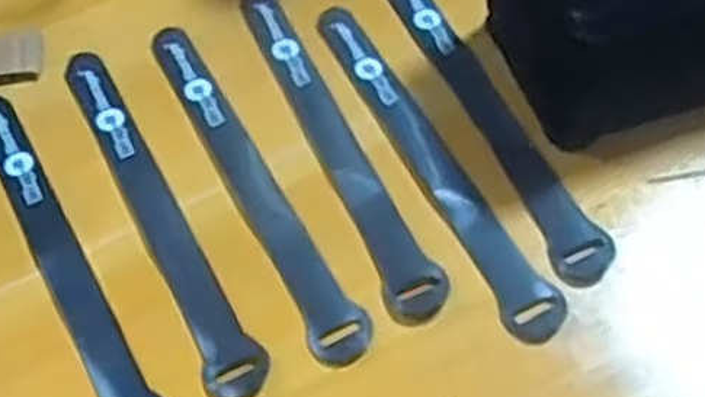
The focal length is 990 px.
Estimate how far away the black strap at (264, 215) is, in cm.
45.4
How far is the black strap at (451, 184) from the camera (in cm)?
45.5
